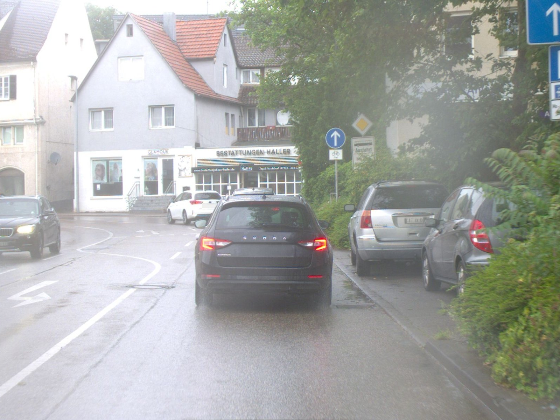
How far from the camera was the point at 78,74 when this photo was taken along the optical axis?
251 feet

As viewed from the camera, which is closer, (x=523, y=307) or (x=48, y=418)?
(x=48, y=418)

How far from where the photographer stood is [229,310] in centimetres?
1479

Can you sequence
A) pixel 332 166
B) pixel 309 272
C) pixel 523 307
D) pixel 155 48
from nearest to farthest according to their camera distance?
1. pixel 523 307
2. pixel 309 272
3. pixel 332 166
4. pixel 155 48

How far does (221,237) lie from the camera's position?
14.5 m

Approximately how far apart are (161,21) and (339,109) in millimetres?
31842

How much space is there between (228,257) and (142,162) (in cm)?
5634

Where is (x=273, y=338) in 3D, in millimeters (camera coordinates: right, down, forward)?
(-72, 1322, 12409)

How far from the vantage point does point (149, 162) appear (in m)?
70.0

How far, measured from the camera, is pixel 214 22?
75405 mm

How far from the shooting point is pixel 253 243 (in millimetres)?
14354

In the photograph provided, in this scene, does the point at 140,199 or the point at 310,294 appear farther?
the point at 140,199

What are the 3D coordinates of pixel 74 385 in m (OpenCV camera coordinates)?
(-1.61, 1.37, 9.40)

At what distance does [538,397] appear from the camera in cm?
831

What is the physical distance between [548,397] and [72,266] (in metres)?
17.5

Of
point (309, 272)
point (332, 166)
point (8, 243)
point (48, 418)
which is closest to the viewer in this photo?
point (48, 418)

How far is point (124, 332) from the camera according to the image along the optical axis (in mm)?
12975

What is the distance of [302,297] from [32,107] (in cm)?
6043

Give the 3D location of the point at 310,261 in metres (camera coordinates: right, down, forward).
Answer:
(0.37, 0.62, 14.44)

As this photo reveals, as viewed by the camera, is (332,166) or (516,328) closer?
(516,328)

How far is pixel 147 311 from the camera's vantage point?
15.1 m

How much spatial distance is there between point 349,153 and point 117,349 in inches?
955

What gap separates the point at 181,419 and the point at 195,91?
202 ft
